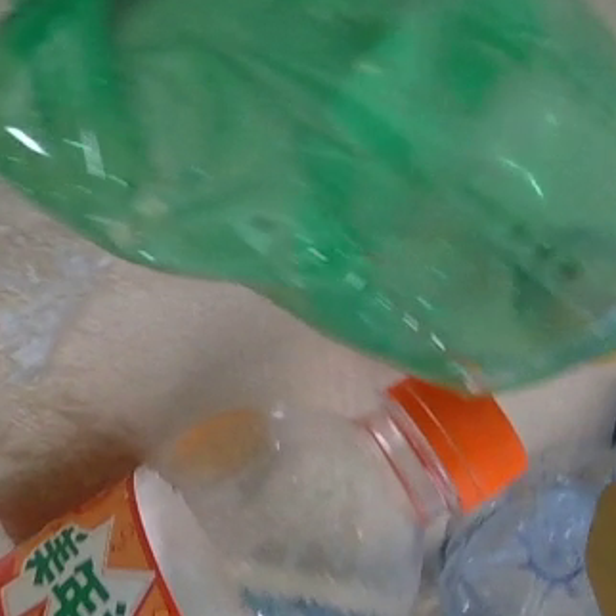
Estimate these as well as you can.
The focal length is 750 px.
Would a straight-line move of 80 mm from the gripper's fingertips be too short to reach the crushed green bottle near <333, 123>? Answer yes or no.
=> no
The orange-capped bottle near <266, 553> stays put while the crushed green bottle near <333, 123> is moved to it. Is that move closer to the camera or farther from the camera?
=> farther
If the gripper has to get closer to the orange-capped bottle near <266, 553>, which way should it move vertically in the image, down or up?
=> down
